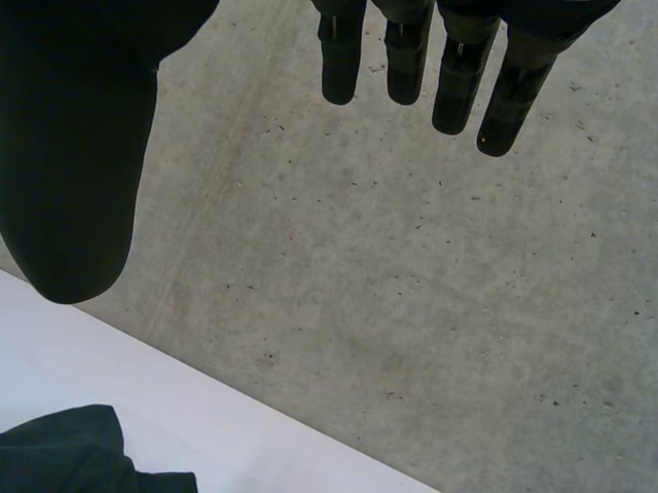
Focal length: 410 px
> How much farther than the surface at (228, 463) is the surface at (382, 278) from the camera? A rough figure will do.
Roughly 15 cm farther from the camera.
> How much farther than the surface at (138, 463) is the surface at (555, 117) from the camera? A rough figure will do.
Roughly 16 cm farther from the camera.
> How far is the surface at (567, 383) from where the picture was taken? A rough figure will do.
I'd say 62 cm.
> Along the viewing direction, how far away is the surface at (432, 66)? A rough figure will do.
Looks like 62 cm.
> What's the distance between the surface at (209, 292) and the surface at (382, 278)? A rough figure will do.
The distance is about 29 cm.
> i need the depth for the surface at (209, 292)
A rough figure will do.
Somewhere near 68 cm.
